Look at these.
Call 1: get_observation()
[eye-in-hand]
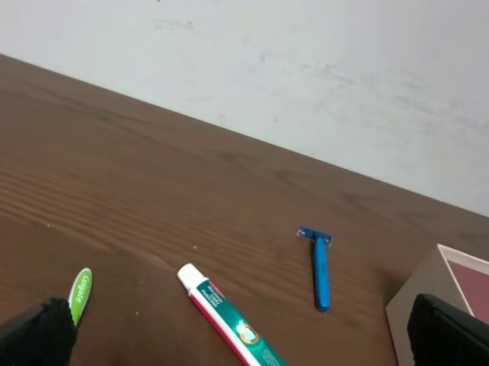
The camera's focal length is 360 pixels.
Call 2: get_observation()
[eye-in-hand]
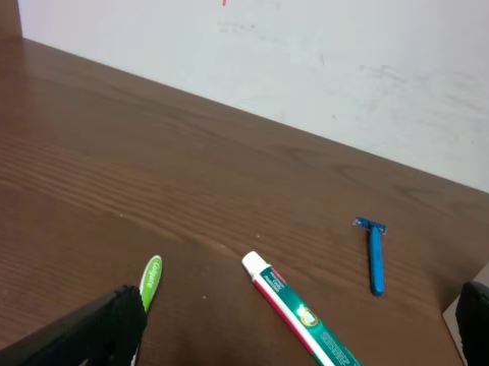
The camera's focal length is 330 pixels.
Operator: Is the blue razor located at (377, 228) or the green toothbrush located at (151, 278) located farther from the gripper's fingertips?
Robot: blue razor
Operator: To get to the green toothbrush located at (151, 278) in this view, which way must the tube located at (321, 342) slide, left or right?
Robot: left
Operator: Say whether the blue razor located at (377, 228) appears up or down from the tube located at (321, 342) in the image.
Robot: up
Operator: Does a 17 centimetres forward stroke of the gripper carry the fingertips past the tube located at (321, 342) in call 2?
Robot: Yes.
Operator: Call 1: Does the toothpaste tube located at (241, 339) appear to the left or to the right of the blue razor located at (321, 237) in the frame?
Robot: left
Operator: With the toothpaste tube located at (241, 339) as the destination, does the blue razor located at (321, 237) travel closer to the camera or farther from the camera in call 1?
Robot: closer
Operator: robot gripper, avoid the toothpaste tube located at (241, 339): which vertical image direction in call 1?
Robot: up
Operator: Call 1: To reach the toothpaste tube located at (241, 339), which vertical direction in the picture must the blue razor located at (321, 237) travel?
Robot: down
